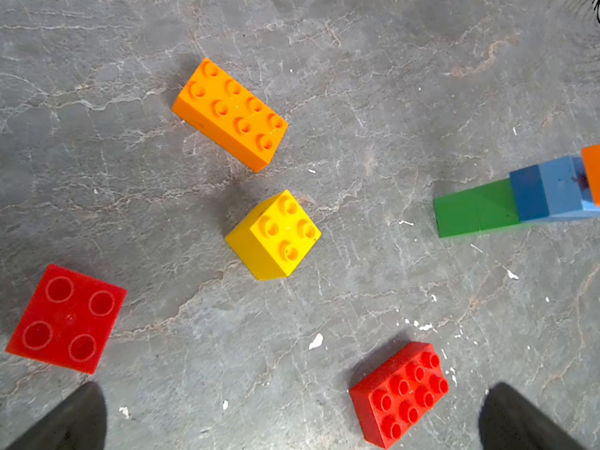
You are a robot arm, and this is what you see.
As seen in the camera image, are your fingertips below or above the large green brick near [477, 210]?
below

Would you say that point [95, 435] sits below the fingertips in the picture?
yes

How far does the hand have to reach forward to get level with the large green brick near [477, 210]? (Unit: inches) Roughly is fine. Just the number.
7

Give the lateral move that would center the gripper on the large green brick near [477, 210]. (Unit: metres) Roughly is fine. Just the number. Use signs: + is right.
+0.14

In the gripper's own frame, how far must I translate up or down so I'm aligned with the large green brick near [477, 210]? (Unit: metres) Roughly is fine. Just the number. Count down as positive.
+0.07

